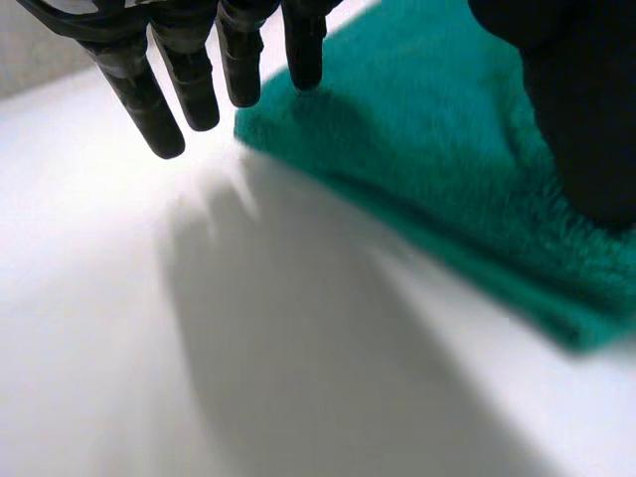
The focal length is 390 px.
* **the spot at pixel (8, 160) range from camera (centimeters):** 32
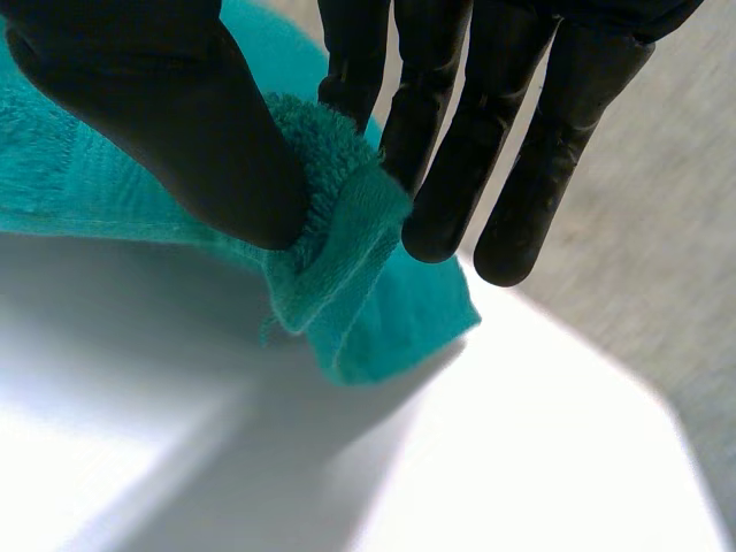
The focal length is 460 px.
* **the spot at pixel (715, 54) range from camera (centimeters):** 50
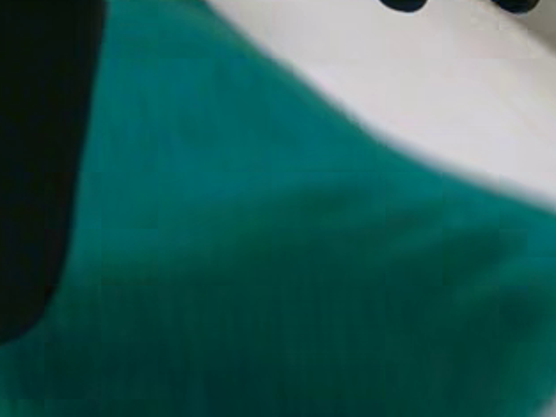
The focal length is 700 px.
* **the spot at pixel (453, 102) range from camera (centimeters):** 53
